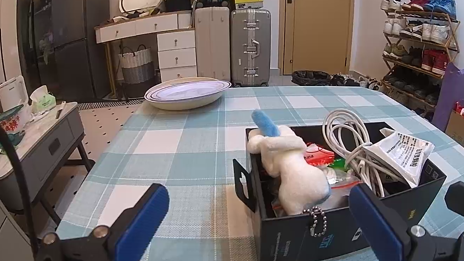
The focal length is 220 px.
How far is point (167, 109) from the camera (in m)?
0.430
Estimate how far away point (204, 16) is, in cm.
161.5
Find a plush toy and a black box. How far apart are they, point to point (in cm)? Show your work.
Plush toy: at (305, 187), depth ~ 13.7 cm
Black box: at (285, 242), depth ~ 13.2 cm
Difference in the image plane ~ 4.2 cm
Depth difference = 13.7 - 13.2 = 0.5 cm
Total distance = sqrt(difference in the image plane**2 + depth difference**2) = sqrt(4.2**2 + 0.5**2) = 4.2 cm
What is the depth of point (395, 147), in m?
0.180
